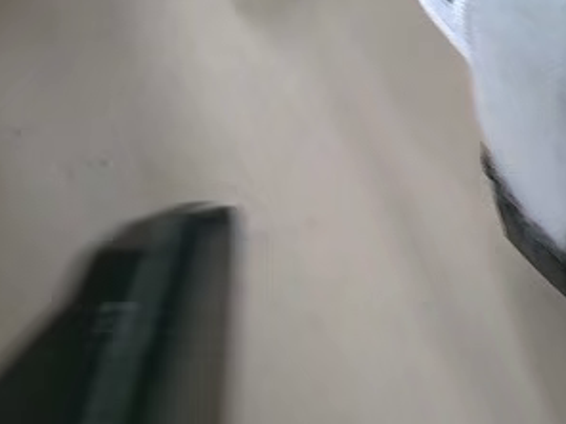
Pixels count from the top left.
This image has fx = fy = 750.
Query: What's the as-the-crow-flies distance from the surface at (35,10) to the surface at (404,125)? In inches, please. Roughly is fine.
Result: 5 inches
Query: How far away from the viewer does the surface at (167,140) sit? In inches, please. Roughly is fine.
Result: 7 inches
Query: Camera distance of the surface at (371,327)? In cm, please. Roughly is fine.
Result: 13 centimeters
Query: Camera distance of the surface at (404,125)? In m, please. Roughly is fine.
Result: 0.14 meters
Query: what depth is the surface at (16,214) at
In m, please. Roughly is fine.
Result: 0.20 meters
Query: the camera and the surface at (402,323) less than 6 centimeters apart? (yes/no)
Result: no
